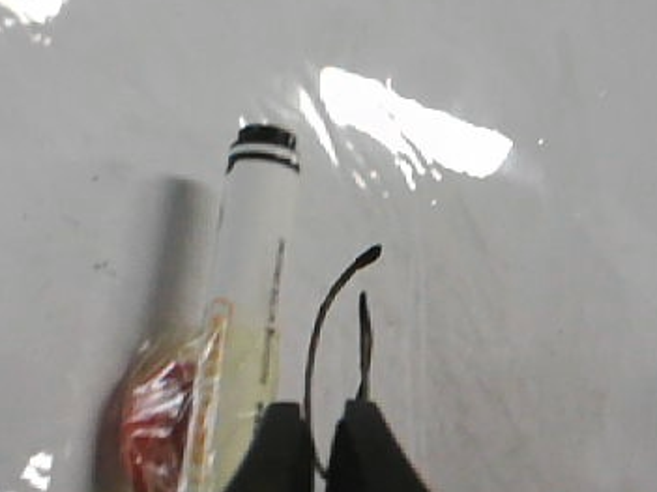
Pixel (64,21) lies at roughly 7.2 in from the camera.
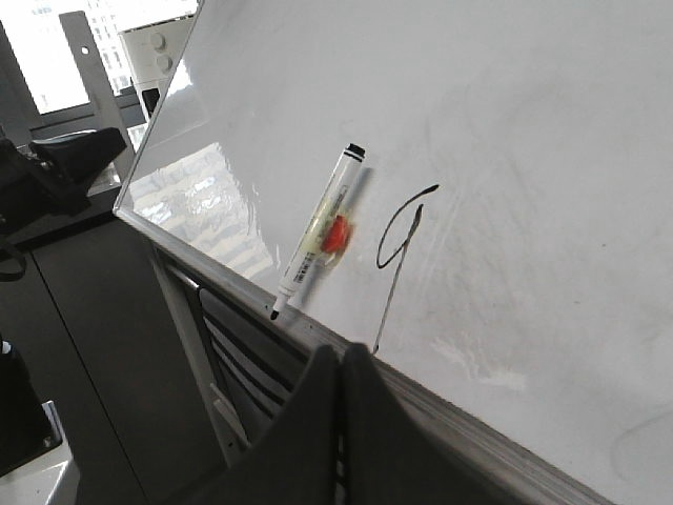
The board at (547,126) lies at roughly 10.7 in from the camera.
